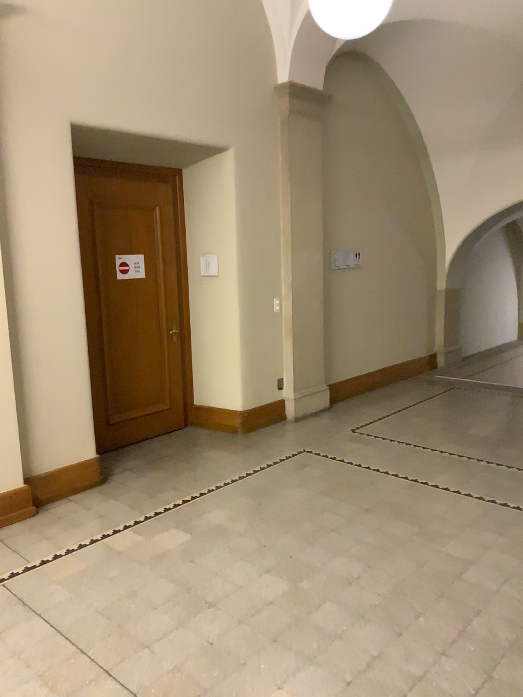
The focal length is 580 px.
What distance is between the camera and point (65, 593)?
2959mm

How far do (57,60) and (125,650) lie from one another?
363cm

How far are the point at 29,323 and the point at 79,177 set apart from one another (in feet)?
4.74

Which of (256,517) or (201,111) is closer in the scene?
(256,517)

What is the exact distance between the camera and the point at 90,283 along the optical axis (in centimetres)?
485

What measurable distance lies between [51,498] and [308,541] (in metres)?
1.87

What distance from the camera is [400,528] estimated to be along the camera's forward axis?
3.55 meters

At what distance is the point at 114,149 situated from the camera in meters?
4.67

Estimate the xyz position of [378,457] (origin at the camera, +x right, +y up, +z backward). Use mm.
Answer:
(980, -966, -4781)

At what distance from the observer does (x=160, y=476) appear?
4.52 metres

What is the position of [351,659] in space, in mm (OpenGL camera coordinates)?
(384, -1344, -2438)

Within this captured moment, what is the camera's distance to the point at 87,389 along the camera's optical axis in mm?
4375

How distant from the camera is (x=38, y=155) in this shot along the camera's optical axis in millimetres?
3865

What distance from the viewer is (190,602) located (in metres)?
2.86

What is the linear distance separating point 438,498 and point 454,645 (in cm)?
151

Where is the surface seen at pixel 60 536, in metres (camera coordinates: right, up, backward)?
(-1.24, -1.21, -3.56)

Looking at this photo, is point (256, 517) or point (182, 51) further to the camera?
point (182, 51)

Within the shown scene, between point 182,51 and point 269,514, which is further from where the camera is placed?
point 182,51

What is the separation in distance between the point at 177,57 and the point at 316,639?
431 cm

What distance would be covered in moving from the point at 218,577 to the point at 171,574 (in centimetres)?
25

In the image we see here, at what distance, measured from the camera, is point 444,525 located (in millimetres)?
3559
